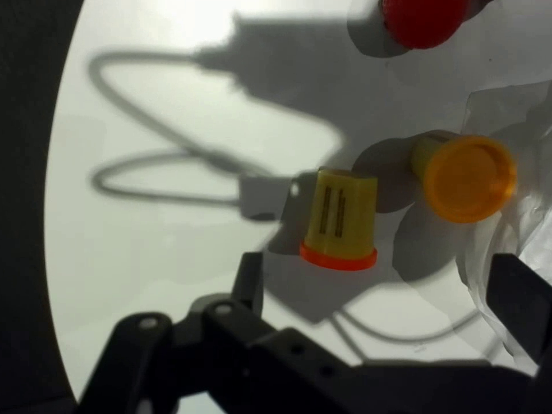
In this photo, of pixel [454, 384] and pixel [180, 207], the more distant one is pixel [180, 207].
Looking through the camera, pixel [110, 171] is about 0.285 m away.
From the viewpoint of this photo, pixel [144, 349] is 0.098 m away.
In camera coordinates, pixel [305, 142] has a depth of 0.277 m.
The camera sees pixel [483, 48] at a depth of 0.257 m.
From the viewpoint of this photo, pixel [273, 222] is 0.297 m away.
